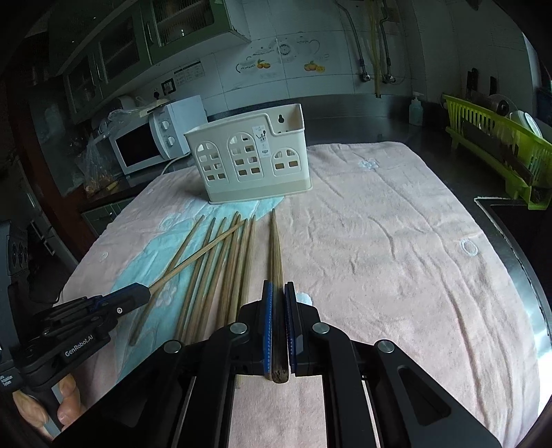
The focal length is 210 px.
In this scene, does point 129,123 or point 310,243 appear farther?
point 129,123

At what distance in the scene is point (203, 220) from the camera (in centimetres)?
35.1

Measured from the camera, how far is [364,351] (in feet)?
0.202

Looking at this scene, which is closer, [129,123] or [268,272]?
[268,272]

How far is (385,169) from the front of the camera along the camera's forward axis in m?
0.373

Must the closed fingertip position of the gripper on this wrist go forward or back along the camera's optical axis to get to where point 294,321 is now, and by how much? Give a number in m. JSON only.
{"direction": "back", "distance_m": 0.051}

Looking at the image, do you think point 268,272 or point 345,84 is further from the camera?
point 345,84

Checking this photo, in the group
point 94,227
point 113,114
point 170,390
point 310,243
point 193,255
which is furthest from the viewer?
point 94,227

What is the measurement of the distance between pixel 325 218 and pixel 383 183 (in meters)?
0.148

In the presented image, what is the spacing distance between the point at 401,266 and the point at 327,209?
0.464 ft

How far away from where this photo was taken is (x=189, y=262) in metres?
0.275

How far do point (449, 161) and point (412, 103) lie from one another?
19.65 inches

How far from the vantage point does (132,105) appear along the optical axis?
2.821ft

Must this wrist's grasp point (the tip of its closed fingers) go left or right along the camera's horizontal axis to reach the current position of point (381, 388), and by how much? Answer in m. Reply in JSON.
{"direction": "right", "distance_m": 0.031}

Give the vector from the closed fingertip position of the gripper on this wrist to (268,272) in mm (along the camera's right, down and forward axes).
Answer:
(-8, 6, 110)

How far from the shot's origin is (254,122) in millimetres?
280

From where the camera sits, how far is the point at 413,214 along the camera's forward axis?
0.846ft

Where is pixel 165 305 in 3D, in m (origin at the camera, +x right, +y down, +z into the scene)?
(-0.136, 0.088, 0.227)

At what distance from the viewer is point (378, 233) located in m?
0.248

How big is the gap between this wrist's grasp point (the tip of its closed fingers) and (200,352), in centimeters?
7.2

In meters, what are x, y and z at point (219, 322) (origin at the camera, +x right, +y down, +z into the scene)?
(-0.056, 0.088, 0.196)

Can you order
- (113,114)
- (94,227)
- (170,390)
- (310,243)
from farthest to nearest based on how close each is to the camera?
(94,227) → (113,114) → (310,243) → (170,390)

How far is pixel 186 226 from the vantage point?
1.136 ft

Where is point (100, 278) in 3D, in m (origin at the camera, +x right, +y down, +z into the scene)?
(-0.320, 0.080, 0.284)

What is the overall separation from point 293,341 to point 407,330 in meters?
0.147

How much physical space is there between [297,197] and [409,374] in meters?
0.319

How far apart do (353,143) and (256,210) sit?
0.411 meters
